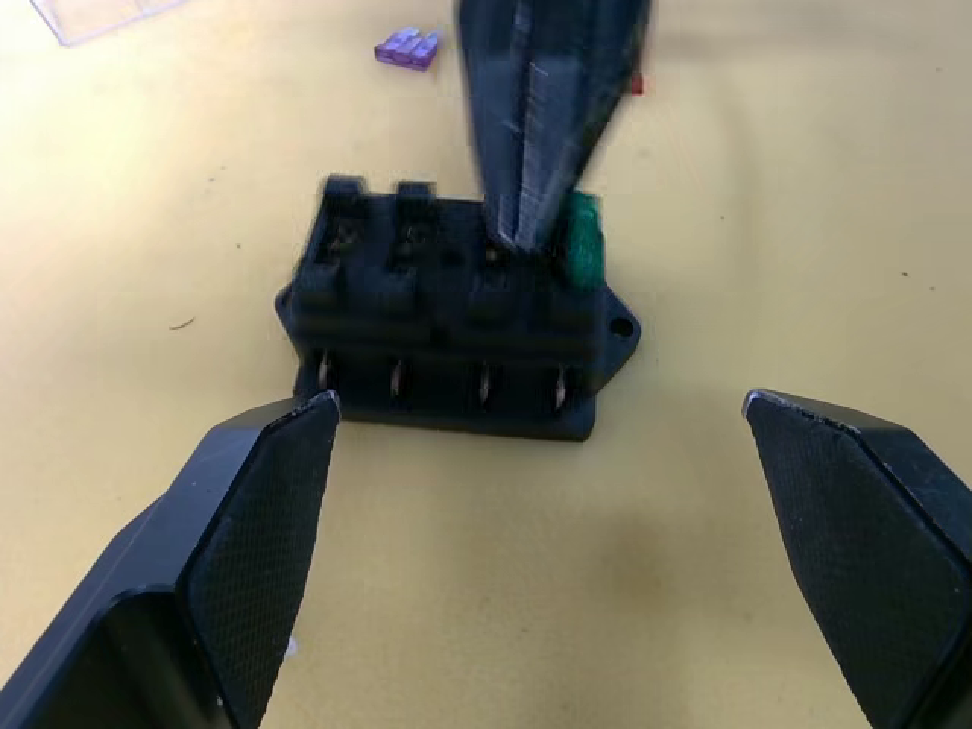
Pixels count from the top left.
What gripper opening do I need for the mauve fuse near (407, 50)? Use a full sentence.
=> The span of the mauve fuse near (407, 50) from edge to edge is 19 millimetres.
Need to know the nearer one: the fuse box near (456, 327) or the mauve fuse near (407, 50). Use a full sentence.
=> Between the mauve fuse near (407, 50) and the fuse box near (456, 327), the nearer to the camera turns out to be the fuse box.
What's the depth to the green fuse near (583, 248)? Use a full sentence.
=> Along the camera's viewing axis, the green fuse near (583, 248) is 112 millimetres out.
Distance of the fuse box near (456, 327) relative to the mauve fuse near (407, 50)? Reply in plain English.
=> Straight-line distance, the mauve fuse near (407, 50) to the fuse box near (456, 327): 126 millimetres.
